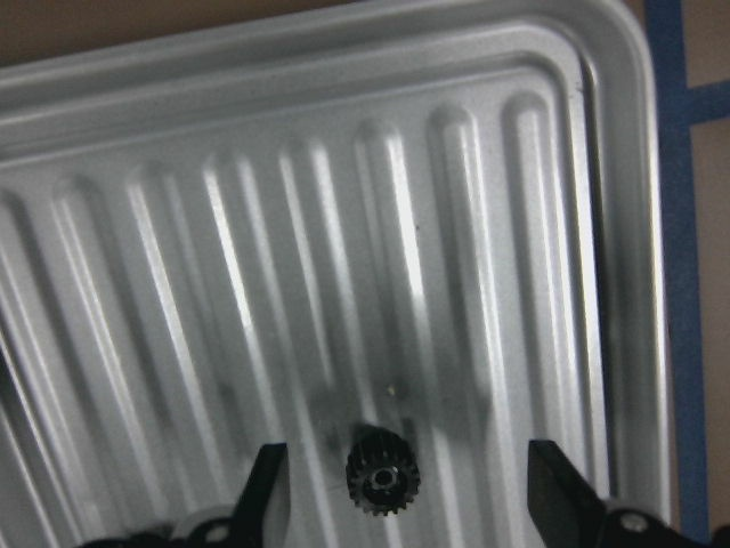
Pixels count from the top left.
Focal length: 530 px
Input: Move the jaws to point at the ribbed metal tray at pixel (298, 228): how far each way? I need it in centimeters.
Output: Left by 3 cm; up by 7 cm
